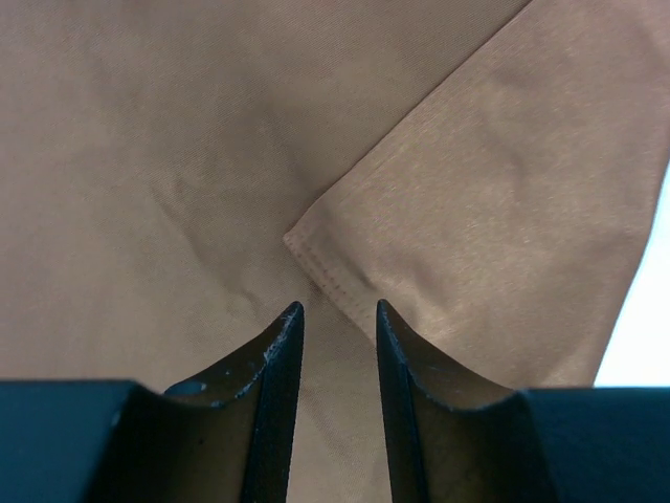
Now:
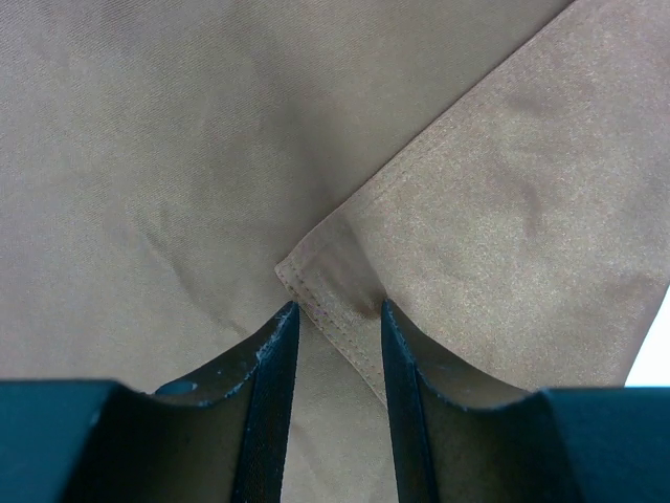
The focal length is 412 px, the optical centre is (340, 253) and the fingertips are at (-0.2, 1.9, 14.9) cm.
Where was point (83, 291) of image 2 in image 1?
[101, 262]
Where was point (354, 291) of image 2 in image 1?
[359, 256]
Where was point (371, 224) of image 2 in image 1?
[372, 193]
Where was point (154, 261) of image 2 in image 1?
[169, 231]
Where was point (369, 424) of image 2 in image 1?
[374, 385]
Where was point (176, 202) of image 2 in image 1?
[189, 175]
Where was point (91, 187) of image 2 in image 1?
[110, 161]
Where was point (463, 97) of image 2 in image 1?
[453, 73]
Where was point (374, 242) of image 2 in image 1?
[375, 210]
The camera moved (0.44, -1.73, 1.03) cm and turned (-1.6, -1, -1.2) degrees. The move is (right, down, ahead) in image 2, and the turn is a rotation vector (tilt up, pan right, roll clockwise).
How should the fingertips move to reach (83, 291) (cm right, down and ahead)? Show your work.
Match in image 1: (101, 262)
Lens distortion: small
Without the rotation = (101, 262) rotated by (1.6, 1, 1.2) degrees = (111, 246)
Disparity in y = 246 - 291 = -45 px
Pixels from centre = 246 - 253 = -7 px
Depth = (focal length * move down - pixels from centre * move ahead) / disparity = (412 * (-1.73) - (-7) * 1.03) / (-45) = (-712.76 - (-7.21)) / (-45) = -705.55 / (-45) = 15.7 cm
Right of the camera = (x - centre x) * depth / focal length = (83 - 340) * 15.7 / 412 = -9.8 cm
Down from the camera = (y - centre y) * depth / focal length = (291 - 253) * 15.7 / 412 = 1.4 cm
Offset = (right, down, depth) - fingertips = (-9.8, 1.4, 15.7) - (-0.2, 1.9, 14.9) = (-9.6, -0.5, 0.8) cm
Is that point where the fingertips would close? no
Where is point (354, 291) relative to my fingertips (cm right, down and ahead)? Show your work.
Match in image 1: (359, 256)
Lens distortion: small
Without the rotation = (359, 256) rotated by (1.6, 1, 1.2) degrees = (366, 245)
Disparity in y = 245 - 291 = -46 px
Pixels from centre = 245 - 253 = -8 px
Depth = (focal length * move down - pixels from centre * move ahead) / disparity = (412 * (-1.73) - (-8) * 1.03) / (-46) = (-712.76 - (-8.24)) / (-46) = -704.52 / (-46) = 15.3 cm
Right of the camera = (x - centre x) * depth / focal length = (354 - 340) * 15.3 / 412 = 0.5 cm
Down from the camera = (y - centre y) * depth / focal length = (291 - 253) * 15.3 / 412 = 1.4 cm
Offset = (right, down, depth) - fingertips = (0.5, 1.4, 15.3) - (-0.2, 1.9, 14.9) = (0.7, -0.5, 0.4) cm
Is that point where the fingertips would close? maybe
